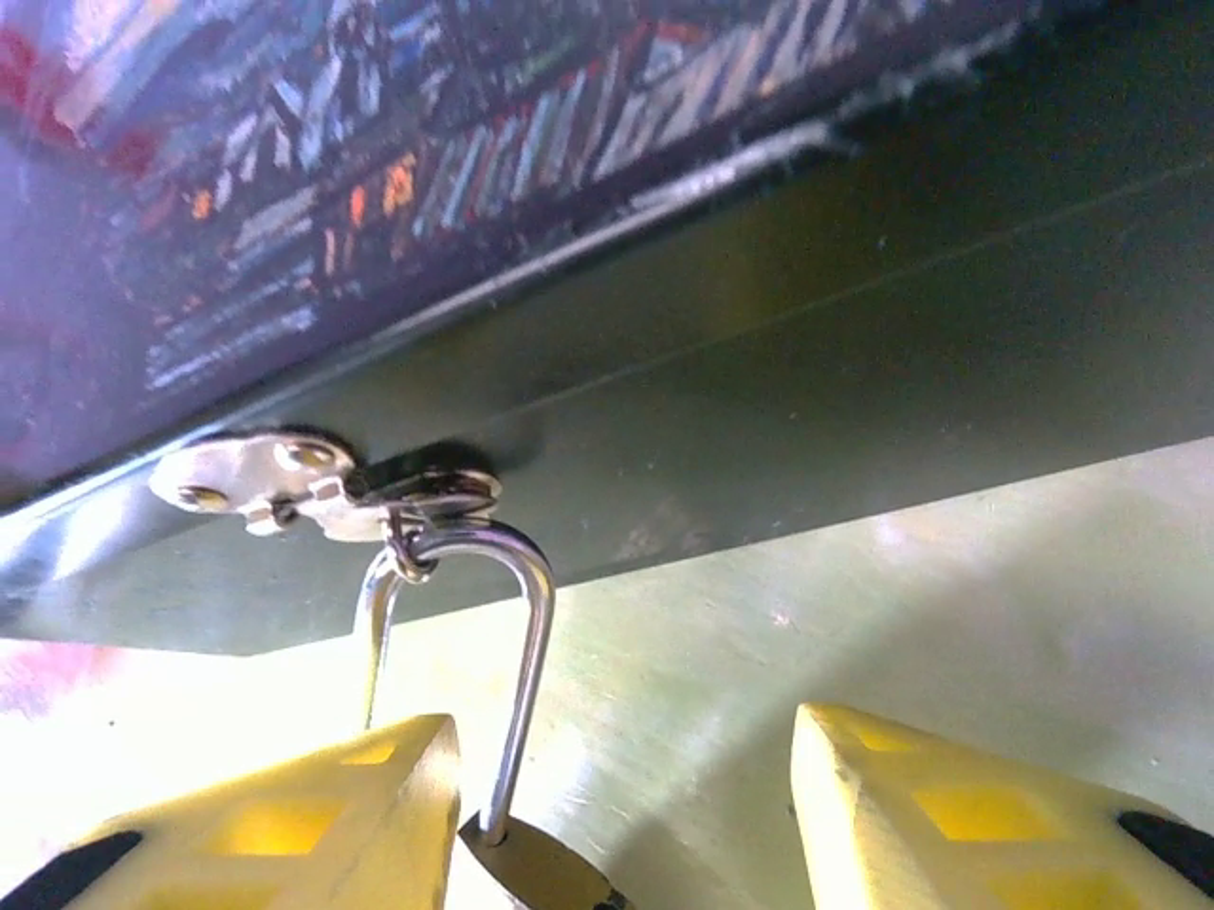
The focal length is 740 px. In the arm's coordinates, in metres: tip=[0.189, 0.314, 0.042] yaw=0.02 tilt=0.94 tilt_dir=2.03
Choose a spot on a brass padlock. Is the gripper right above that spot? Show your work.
Brass padlock: pixel (541, 873)
Going straight down, the gripper lands at: (721, 745)
Gap right in the image ≈ -0.029 m
Gap up in the image ≈ -0.018 m
Image right, in the arm's axes = (cos(yaw), sin(yaw)) = (cos(0.02), sin(0.02)) = (1.000, 0.020)
Image up, in the arm's axes = (-sin(yaw), cos(yaw)) = (-0.020, 1.000)
Move = gap right · image right + gap up · image up = -0.029 · (1.000, 0.020) + (-0.018) · (-0.020, 1.000) = (-0.029, -0.019) m
Goal = tip + move = (0.189, 0.314) + (-0.029, -0.019) = (0.160, 0.295) m
Distance to move = √((-0.029)² + (-0.019)²) = 0.035 m
Lined up (within 0.02 m)? 0.035 ≥ 0.02, so no
